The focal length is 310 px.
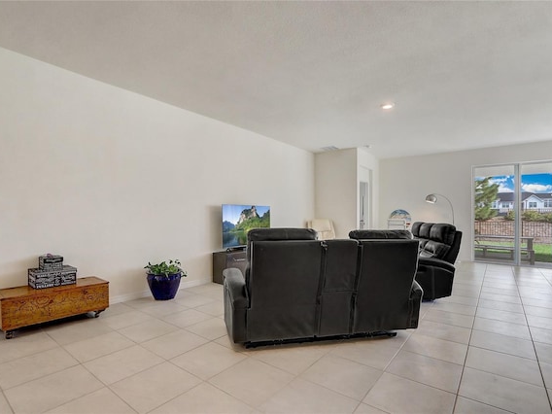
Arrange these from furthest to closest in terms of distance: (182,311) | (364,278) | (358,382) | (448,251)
1. (448,251)
2. (182,311)
3. (364,278)
4. (358,382)

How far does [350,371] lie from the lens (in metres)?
2.29

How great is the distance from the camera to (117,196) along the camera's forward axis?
3827 mm

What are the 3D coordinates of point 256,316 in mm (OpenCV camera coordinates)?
(-171, 922, 2597)

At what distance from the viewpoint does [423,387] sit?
6.91ft

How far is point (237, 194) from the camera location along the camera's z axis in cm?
561

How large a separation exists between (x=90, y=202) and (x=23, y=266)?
36.2 inches

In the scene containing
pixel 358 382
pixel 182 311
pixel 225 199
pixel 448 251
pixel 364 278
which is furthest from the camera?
pixel 225 199

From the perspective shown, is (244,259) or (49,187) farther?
(244,259)

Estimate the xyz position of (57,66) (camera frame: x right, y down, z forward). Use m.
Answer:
(-2.38, -1.53, 3.28)

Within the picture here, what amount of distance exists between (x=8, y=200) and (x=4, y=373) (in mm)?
1641

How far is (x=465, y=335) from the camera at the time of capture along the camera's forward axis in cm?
302

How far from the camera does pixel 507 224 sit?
731 centimetres

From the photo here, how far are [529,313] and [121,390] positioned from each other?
4.33 metres

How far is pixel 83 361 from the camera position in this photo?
2.37 metres

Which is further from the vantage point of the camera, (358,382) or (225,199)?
(225,199)

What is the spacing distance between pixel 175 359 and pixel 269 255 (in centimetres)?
111

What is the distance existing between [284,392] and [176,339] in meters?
1.25

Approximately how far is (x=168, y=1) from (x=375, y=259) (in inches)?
105

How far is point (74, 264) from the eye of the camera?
11.3 ft

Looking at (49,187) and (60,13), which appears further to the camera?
(49,187)

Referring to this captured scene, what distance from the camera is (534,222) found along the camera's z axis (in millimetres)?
7021

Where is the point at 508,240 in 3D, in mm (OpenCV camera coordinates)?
(5368, 775, 7303)
